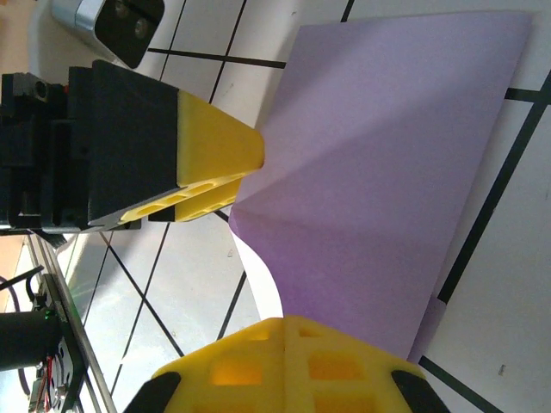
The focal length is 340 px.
(1) What's the depth of the spot at pixel x=535, y=156 in this frame? Tell me briefly.
Solution: Somewhere near 4.3 inches.
(2) which of the spot at pixel x=415, y=40 and the spot at pixel x=544, y=210 does the camera see from farther away
Tell me briefly.
Solution: The spot at pixel x=415, y=40 is the more distant one.
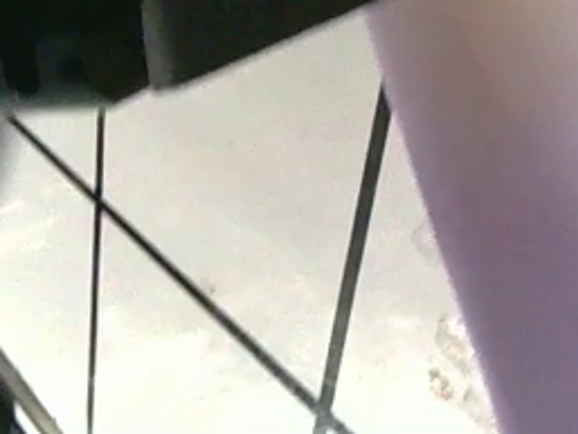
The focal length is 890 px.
(3) What's the depth of the spot at pixel x=504, y=270 in this frame? Tell me briefly.
Solution: Somewhere near 5.4 inches.
(4) which of the spot at pixel x=194, y=282 and the spot at pixel x=558, y=3 does the camera see from farther away
Tell me briefly.
Solution: The spot at pixel x=194, y=282 is the more distant one.
